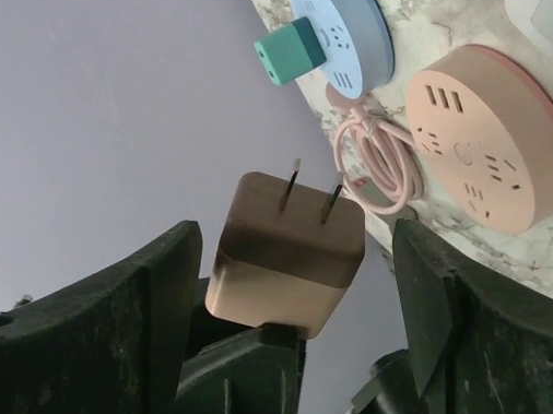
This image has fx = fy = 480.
Q: Name the side of the pink round socket at 491,137 where the teal plug isn't, left or right.
A: right
Q: If depth is the z coordinate along the optical axis, pointing away from the lens, is the depth of the pink round socket at 491,137 lower than that of the teal plug?
A: yes
Q: Which direction, left or right from the camera's perspective, does the blue round socket at 340,14 travel if someone pushes it directly toward the pink round socket at 491,137?
A: right
Q: To make 'the pink round socket at 491,137 is ___ the camera than the teal plug' false, which would you put in the blank, closer to or farther from?
A: farther from
